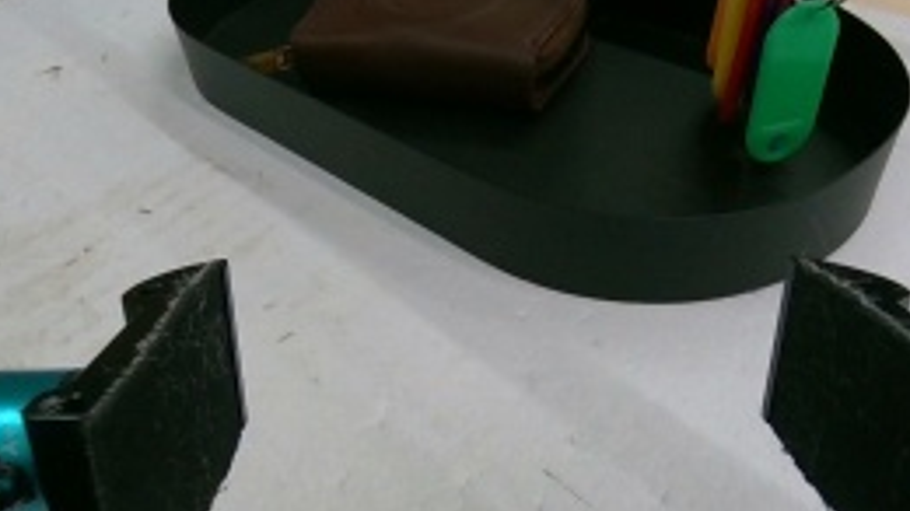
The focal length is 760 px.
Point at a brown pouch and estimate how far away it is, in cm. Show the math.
Location: (446, 26)
Endpoints: (309, 11), (581, 33)
Span in pixels = √((581 - 309)² + (33 - 11)²) = 273 px
Real span ≈ 10.7 cm
Depth = focal length · real span / span in pixels = 760 · 10.7 / 273 = 29.8 cm
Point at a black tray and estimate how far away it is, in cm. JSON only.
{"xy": [607, 194], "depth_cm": 24.3}
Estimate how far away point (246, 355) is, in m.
0.209
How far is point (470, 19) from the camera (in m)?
0.272
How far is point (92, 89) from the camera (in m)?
0.326
